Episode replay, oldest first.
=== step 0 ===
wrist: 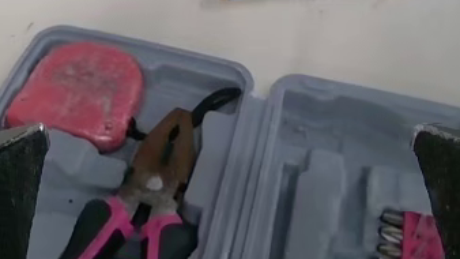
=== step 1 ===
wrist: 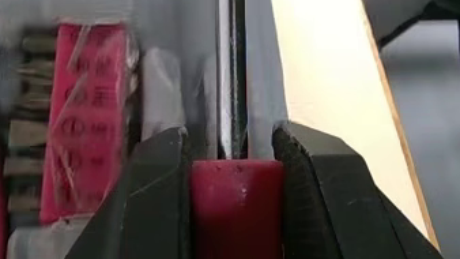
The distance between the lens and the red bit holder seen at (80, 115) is 12 cm.
